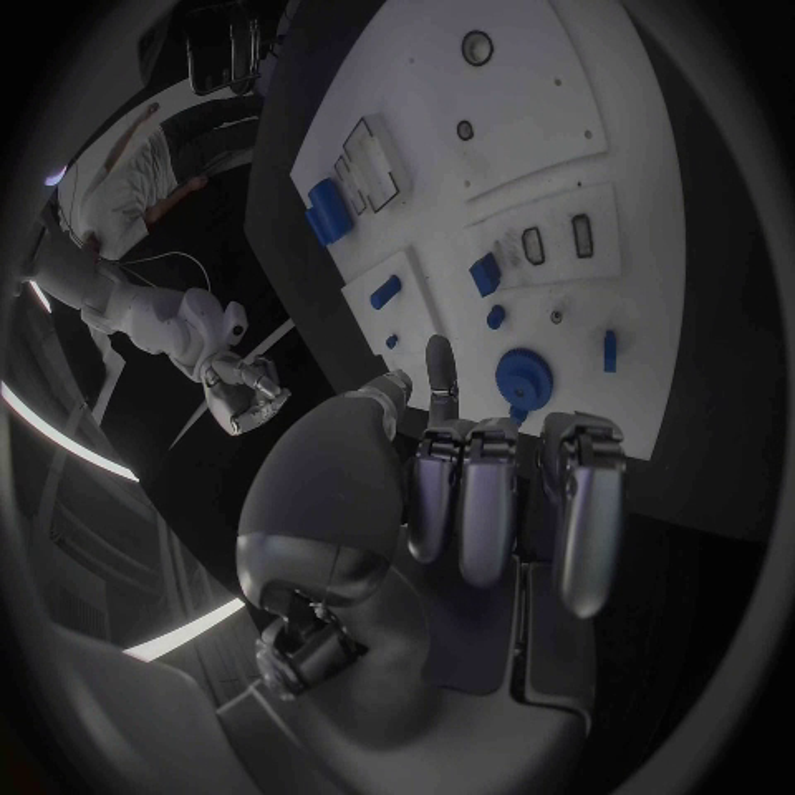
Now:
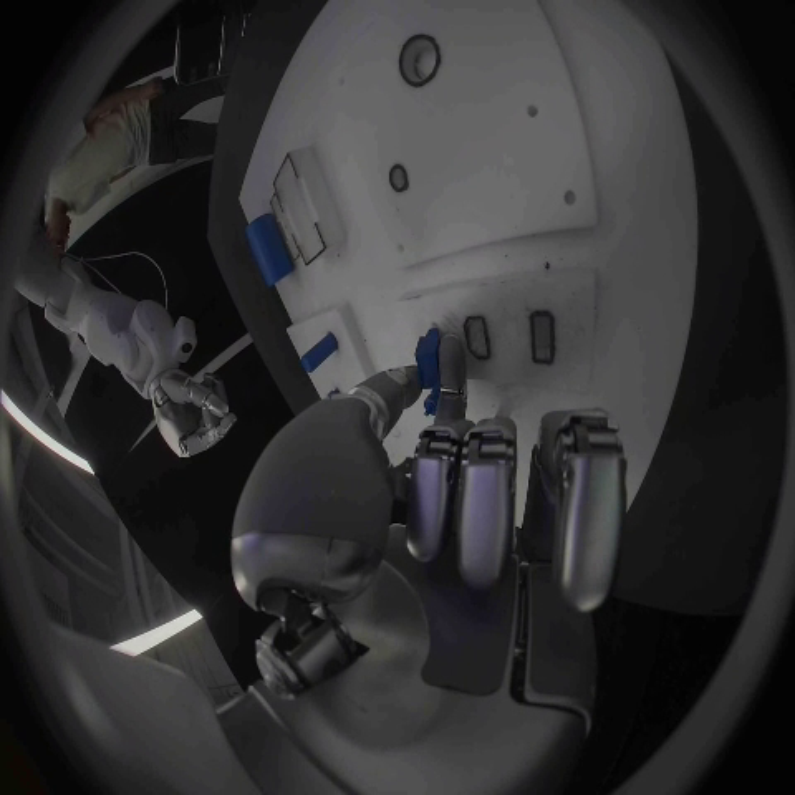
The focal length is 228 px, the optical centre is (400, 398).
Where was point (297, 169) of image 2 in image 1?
[371, 130]
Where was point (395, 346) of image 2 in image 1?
[455, 276]
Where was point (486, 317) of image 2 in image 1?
[539, 227]
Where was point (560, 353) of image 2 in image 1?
[597, 247]
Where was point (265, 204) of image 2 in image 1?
[326, 170]
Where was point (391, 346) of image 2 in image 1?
[452, 277]
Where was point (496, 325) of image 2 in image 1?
[547, 232]
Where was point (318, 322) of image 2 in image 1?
[380, 269]
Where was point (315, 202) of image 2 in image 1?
[386, 156]
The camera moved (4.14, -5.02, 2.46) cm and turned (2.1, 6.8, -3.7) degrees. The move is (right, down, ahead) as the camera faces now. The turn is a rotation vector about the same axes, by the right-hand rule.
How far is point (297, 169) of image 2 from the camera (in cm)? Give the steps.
Match in image 1: (371, 130)
Lens distortion: too large to triangulate
Depth by eye ≈ 11.9 cm
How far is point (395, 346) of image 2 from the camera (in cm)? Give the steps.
Match in image 1: (455, 276)
Lens distortion: too large to triangulate
Depth by eye ≈ 19.2 cm
